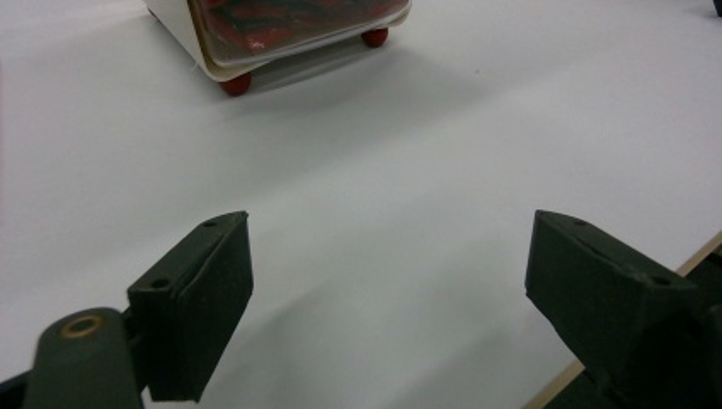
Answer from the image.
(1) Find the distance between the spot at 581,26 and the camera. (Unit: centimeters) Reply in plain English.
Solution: I'd estimate 25.5 centimeters.
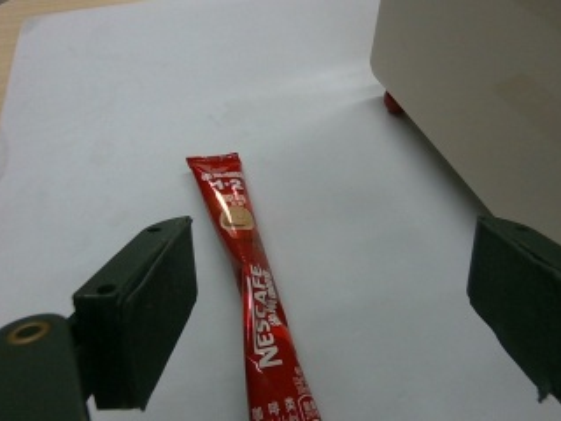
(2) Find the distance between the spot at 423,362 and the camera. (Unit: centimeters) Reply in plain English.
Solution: I'd estimate 13.7 centimeters.
